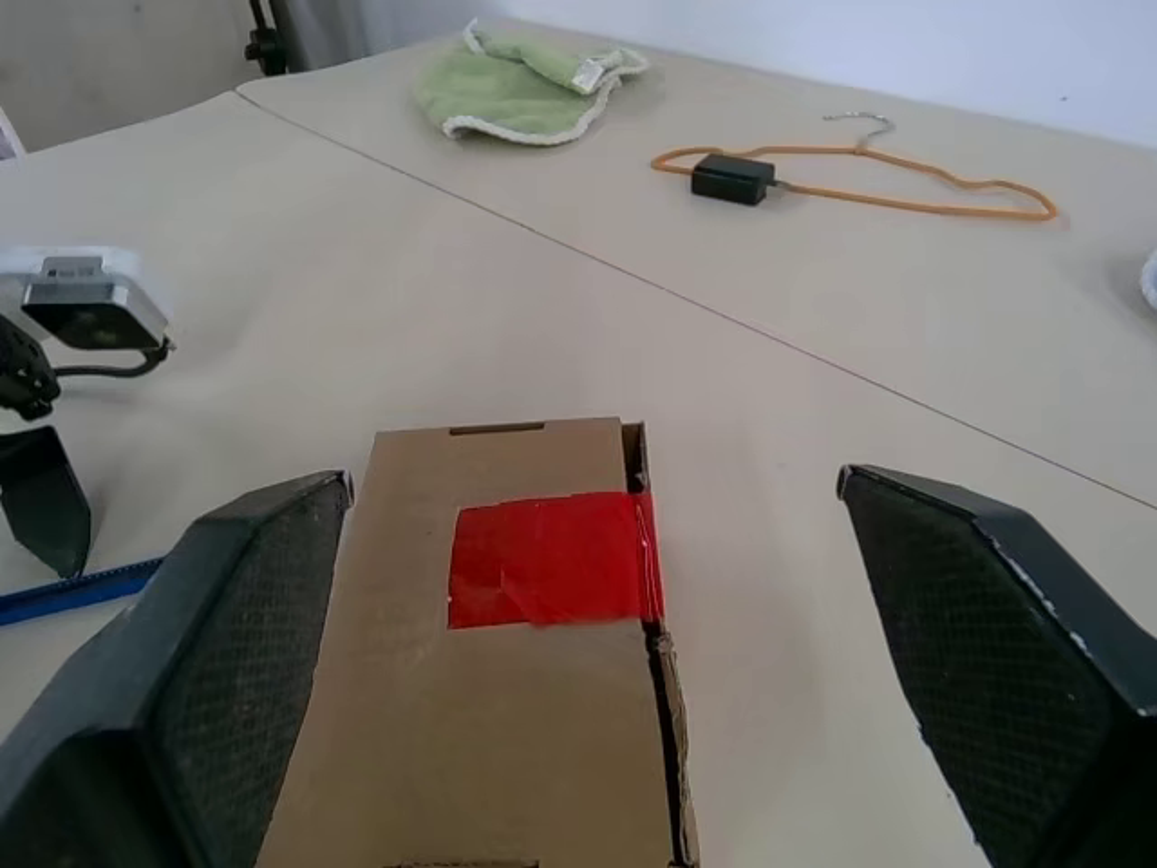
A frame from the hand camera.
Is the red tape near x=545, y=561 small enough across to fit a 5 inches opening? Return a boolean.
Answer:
True
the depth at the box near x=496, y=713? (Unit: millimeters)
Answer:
That's 171 millimeters.
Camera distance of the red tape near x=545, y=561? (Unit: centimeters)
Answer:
Roughly 20.6 centimeters.
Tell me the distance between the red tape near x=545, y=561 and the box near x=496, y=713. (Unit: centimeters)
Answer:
Around 4.7 centimeters, point to point.
